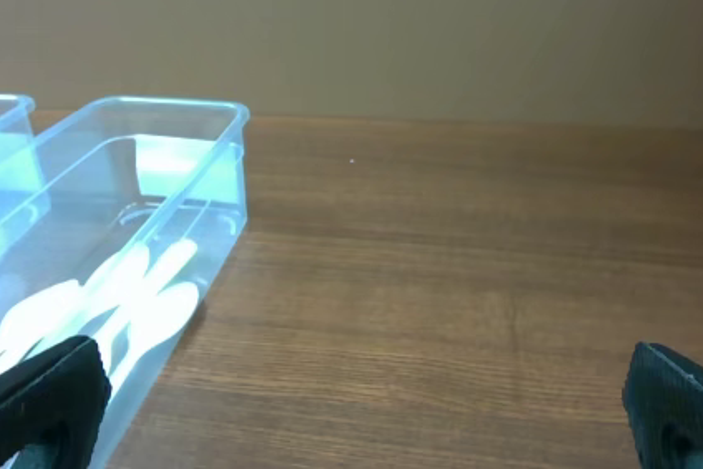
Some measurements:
side offset the white spoon at 164,312: 5 inches to the left.
fingertip distance (the white plastic utensil at 40,312): 13 inches.
fingertip plane to the white spoon at 164,312: 8 inches.
